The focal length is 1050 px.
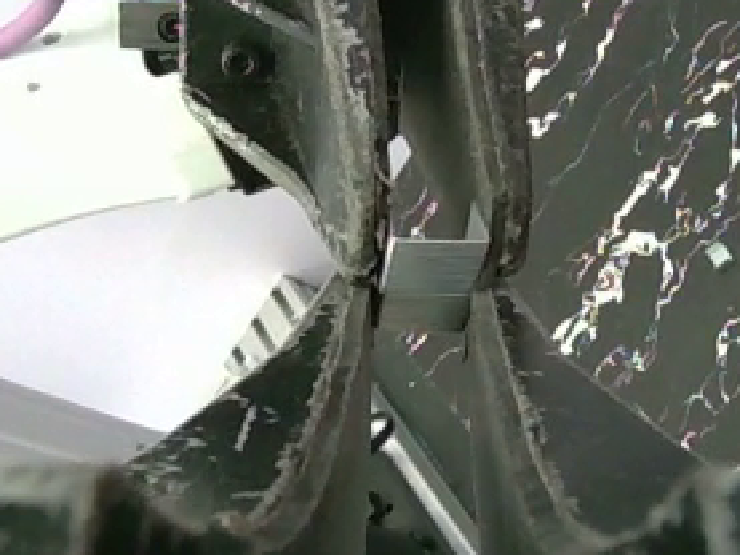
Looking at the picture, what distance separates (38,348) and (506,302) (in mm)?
736

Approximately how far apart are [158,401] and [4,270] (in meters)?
0.176

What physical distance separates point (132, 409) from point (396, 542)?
1.152 feet

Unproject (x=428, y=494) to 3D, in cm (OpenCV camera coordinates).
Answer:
(3.6, 12.8, 63.7)

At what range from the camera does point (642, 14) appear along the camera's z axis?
0.644 meters

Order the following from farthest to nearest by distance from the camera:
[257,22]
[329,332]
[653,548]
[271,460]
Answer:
1. [257,22]
2. [329,332]
3. [271,460]
4. [653,548]

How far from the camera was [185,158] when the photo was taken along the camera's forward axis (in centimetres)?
31.9

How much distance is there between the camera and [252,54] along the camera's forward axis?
6.84 inches

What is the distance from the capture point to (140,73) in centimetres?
29.8

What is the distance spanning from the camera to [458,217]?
0.466 feet

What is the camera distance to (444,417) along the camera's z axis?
0.658 meters

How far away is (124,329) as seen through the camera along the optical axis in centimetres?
83.3

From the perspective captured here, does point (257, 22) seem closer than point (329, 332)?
No

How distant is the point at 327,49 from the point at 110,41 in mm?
180

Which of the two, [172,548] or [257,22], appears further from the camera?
[257,22]

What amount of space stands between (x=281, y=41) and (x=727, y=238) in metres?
0.420

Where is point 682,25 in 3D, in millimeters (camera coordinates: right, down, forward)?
(190, -153, 614)

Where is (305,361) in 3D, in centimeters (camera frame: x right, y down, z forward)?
(-0.6, 0.8, 10.8)

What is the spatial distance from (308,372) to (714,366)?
0.451 meters

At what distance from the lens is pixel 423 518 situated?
2.073 ft

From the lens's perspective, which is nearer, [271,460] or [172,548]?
[172,548]

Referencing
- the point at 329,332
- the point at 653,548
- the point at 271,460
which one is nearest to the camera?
the point at 653,548

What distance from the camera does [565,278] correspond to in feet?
2.031
